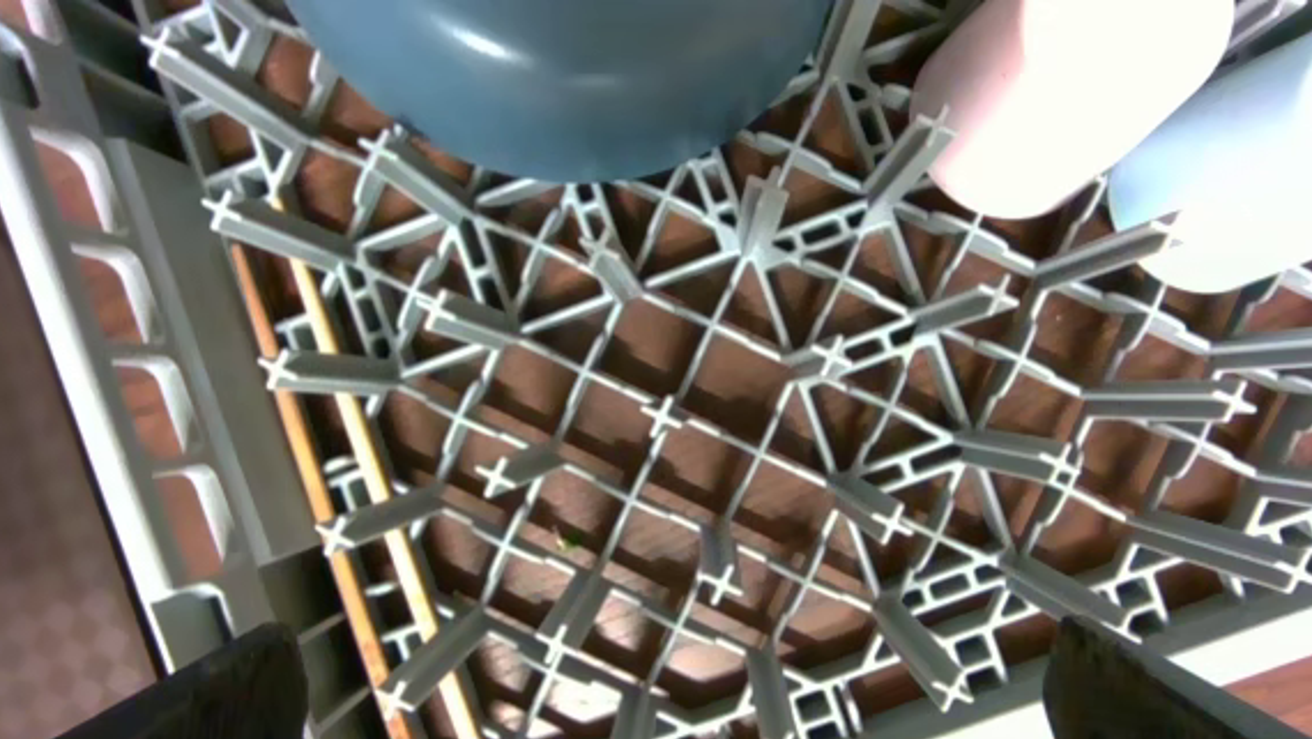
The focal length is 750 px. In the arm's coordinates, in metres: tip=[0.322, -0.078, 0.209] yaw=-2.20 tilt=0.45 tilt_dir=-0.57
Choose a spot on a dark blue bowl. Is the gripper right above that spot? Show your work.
Dark blue bowl: pixel (567, 90)
Going straight down, the gripper lands at: (698, 507)
Error right in the picture ≈ -0.039 m
Error up in the picture ≈ 0.133 m
Picture right, in the arm's axes = (cos(yaw), sin(yaw)) = (cos(-2.20), sin(-2.20)) = (-0.589, -0.808)
Picture up, in the arm's axes = (-sin(yaw), cos(yaw)) = (0.808, -0.589)
Move = error right × picture right + error up × picture up = -0.039 × (-0.589, -0.808) + 0.133 × (0.808, -0.589) = (0.130, -0.047) m
Goal = tip + move = (0.322, -0.078) + (0.130, -0.047) = (0.452, -0.125) m
Distance to move = √(0.130² + (-0.047)²) = 0.138 m
Lined up (within 0.02 m)? 0.138 ≥ 0.02, so no
